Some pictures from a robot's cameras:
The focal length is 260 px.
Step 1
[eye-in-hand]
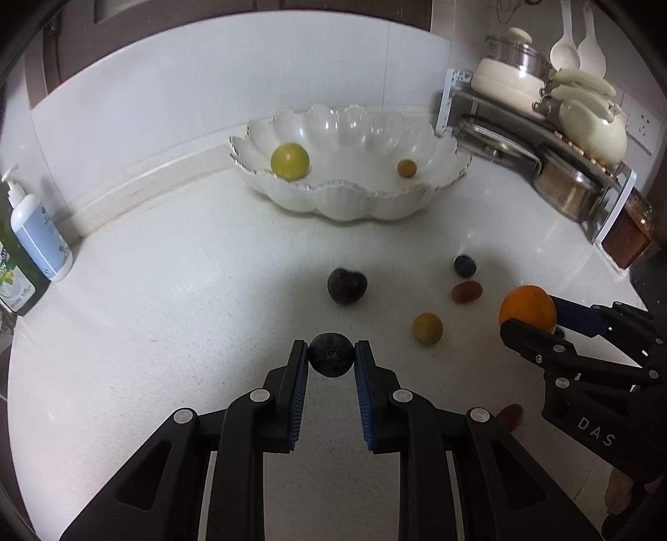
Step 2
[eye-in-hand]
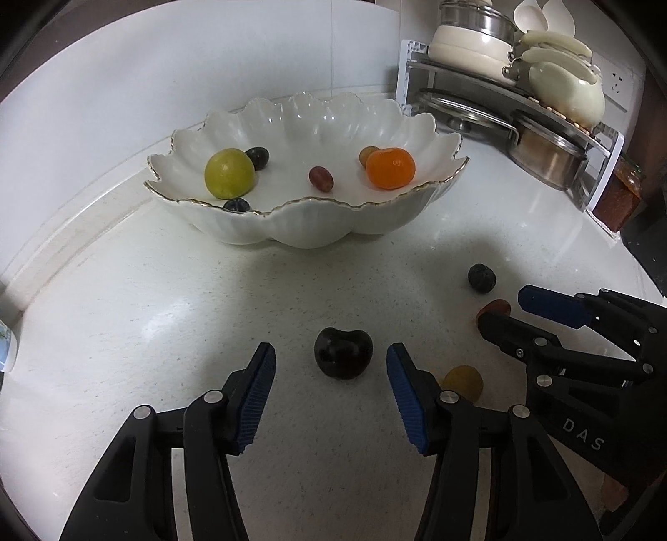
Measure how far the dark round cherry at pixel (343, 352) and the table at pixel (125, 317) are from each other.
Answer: Around 169 millimeters
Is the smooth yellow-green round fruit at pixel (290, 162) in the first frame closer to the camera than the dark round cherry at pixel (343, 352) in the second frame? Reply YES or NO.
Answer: NO
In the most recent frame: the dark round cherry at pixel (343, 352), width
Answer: Around 29 millimeters
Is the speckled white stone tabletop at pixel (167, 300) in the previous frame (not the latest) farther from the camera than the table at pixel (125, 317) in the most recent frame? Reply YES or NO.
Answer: YES
